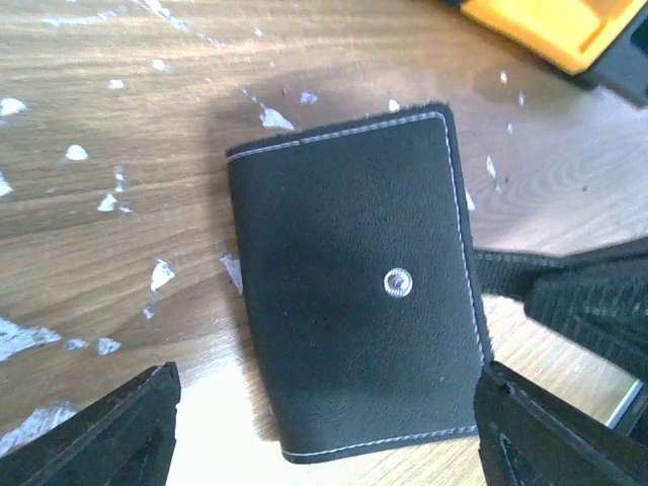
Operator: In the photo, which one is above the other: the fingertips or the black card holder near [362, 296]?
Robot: The black card holder near [362, 296] appears above the fingertips in the photo.
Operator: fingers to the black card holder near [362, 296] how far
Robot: Estimated at 3.6 cm.
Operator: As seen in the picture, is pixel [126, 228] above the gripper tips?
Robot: Yes.
